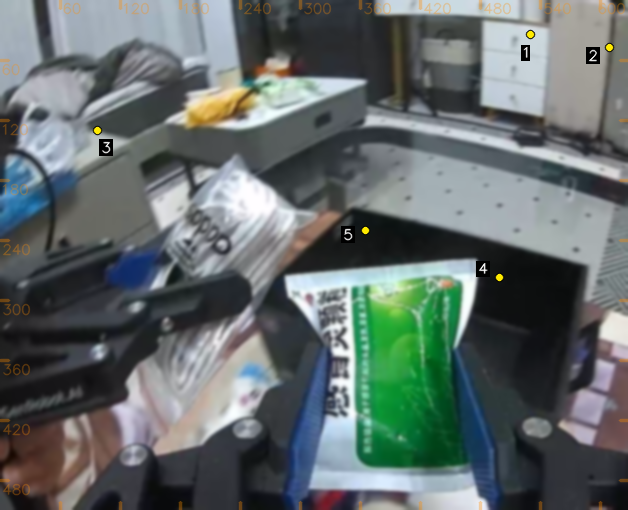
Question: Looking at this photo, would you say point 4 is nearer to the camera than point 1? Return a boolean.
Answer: True

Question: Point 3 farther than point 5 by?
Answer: Roughly 123.7cm.

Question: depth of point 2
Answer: I'd estimate 118.3cm.

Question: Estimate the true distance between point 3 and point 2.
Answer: The distance is about 231.8cm.

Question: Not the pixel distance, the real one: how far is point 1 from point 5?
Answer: I get 181.9cm.

